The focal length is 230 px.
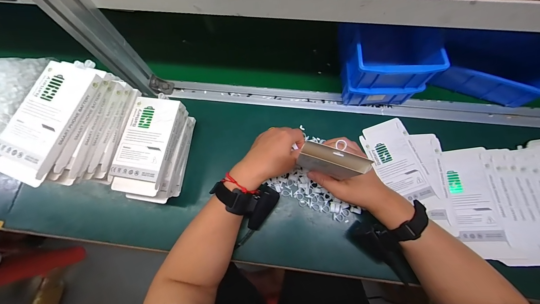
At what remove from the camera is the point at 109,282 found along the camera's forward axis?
107.2cm

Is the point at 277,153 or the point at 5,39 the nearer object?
the point at 277,153

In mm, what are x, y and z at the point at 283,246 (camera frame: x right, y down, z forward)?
(24, 164, 396)

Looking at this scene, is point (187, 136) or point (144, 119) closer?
point (144, 119)

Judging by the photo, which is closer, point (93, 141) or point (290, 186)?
point (93, 141)

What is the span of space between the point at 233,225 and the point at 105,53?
340 mm

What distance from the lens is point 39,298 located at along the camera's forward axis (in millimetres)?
874

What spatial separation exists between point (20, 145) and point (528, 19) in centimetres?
67.4

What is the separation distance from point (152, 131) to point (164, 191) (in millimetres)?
99

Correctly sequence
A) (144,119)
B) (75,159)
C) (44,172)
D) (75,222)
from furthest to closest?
(75,222) → (144,119) → (75,159) → (44,172)

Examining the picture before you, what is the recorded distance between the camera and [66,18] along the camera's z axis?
0.30m

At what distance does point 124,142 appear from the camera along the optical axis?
1.161 ft

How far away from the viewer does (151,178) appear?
0.34m

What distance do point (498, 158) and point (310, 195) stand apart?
1.048 feet

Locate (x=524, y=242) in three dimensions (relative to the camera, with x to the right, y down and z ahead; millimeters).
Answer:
(388, 138, 348)

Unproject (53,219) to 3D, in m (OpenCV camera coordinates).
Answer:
(-0.391, 0.122, 0.411)

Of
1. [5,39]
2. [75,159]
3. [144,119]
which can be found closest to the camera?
[75,159]

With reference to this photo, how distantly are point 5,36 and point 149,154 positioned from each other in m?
0.82

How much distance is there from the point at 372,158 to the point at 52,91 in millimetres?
495

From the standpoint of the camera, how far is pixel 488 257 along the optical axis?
37.0 cm

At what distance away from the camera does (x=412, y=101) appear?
18.14 inches

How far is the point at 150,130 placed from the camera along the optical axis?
14.05 inches

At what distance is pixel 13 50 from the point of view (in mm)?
734
